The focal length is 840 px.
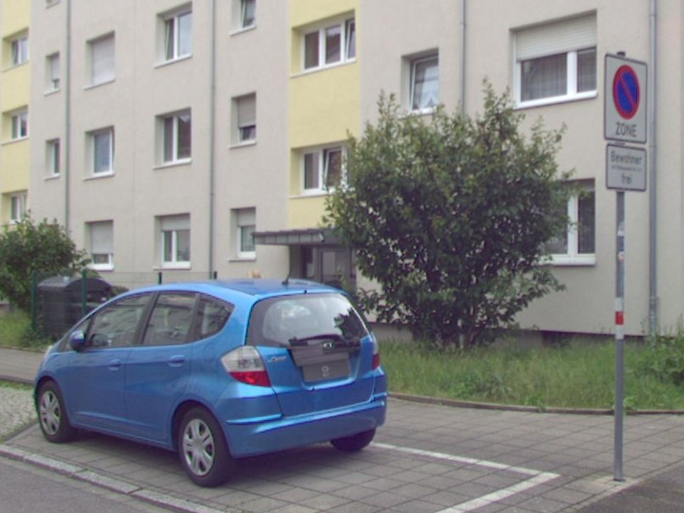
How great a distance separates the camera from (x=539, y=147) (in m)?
12.2

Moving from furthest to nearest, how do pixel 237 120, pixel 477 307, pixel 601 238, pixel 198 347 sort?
pixel 237 120
pixel 601 238
pixel 477 307
pixel 198 347

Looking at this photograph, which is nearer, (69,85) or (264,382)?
(264,382)

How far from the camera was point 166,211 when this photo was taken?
2298cm

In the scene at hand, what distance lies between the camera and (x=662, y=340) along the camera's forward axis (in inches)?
486

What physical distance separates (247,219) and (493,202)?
10.5 metres

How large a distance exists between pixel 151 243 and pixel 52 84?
27.3ft

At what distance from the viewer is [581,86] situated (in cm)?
1467

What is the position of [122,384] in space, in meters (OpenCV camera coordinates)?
(-1.80, 1.03, 7.05)

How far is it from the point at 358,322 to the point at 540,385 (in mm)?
3560

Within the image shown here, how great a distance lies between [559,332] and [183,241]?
41.0 ft

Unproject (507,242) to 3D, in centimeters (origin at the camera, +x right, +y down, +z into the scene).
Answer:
(241, -20, 1208)

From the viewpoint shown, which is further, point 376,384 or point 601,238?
point 601,238

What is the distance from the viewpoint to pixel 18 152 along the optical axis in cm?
2965

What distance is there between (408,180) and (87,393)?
5.78 meters

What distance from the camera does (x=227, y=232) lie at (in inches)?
830

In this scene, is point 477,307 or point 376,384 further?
point 477,307

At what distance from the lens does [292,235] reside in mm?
17711

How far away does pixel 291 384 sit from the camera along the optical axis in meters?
6.18

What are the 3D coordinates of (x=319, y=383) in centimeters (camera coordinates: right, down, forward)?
(-16, 94, 640)

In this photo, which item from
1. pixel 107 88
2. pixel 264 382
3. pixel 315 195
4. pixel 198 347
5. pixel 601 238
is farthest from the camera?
pixel 107 88

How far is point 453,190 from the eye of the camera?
1171 cm

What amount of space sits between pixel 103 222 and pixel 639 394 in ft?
63.9
